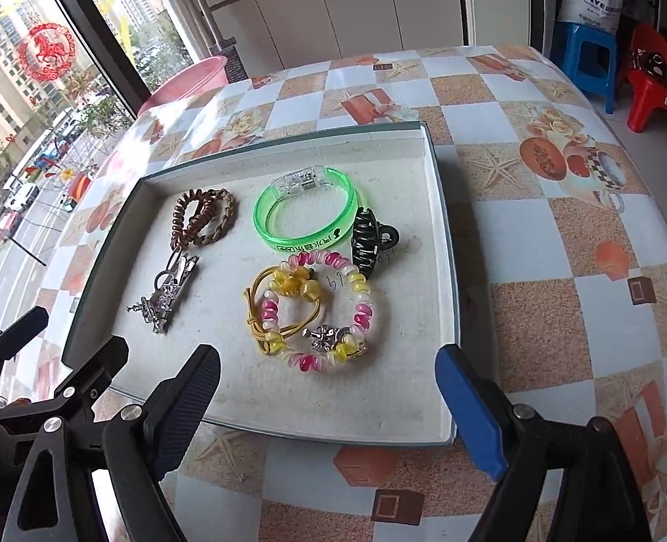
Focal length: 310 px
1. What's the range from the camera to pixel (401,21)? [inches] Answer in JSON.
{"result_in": 38.7}
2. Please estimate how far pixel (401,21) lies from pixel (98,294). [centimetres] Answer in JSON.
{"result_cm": 143.0}
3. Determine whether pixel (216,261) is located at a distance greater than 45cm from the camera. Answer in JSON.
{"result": false}
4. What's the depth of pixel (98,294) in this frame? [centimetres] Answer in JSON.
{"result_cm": 22.3}
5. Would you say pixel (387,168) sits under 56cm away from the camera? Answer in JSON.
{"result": true}
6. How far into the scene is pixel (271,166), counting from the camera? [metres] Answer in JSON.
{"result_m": 0.252}
